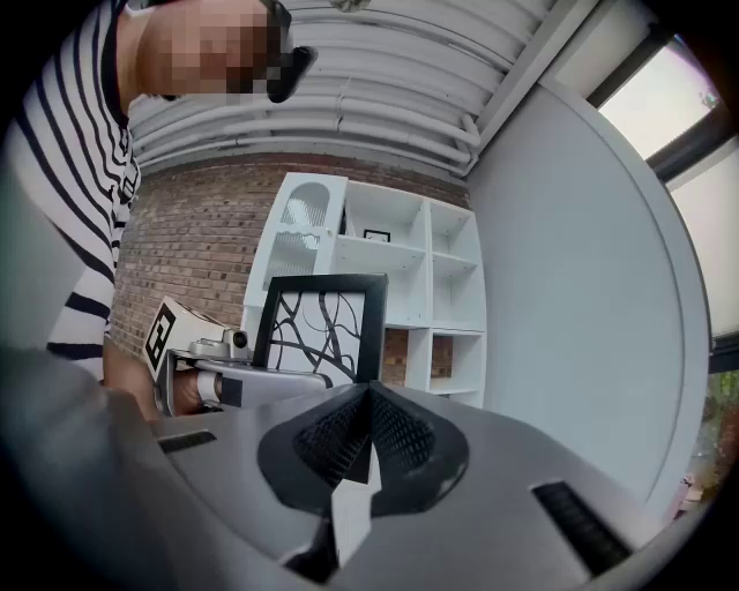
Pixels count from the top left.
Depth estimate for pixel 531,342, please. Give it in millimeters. 684 mm
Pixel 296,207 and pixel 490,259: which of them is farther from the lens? Pixel 490,259
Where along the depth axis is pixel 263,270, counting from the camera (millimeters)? 581 mm
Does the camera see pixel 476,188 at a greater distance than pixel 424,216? Yes
